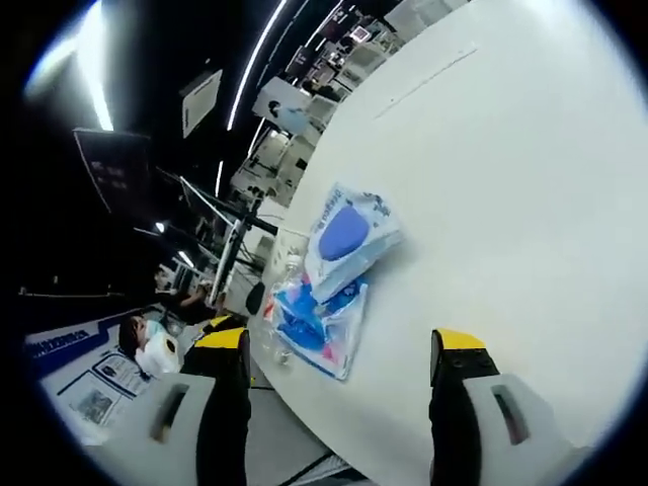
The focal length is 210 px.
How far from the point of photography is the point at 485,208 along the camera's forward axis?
0.137m

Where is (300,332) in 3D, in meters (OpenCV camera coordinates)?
(-0.042, 0.117, 0.237)

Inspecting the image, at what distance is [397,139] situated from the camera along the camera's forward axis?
1.012ft

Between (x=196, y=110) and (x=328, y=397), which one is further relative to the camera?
(x=196, y=110)

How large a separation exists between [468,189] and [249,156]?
563.0cm

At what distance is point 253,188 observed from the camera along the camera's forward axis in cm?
522.2

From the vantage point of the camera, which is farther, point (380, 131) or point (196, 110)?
point (196, 110)

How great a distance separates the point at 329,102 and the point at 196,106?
2.094 m

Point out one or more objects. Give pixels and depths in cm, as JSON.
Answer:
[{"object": "blue packets", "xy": [329, 278], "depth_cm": 20.0}, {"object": "table", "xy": [506, 203], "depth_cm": 12.0}]

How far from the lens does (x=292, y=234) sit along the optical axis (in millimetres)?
365

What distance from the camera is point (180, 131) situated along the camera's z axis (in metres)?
2.573

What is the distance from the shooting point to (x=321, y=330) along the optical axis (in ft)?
0.584

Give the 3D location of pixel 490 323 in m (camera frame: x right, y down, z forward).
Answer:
(0.096, 0.055, 0.099)

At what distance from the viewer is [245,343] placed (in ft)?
0.309

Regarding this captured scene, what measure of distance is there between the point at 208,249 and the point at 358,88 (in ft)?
4.588

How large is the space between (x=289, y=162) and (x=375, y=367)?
5086 millimetres

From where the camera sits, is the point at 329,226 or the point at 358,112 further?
the point at 358,112

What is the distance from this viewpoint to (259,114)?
452.0cm
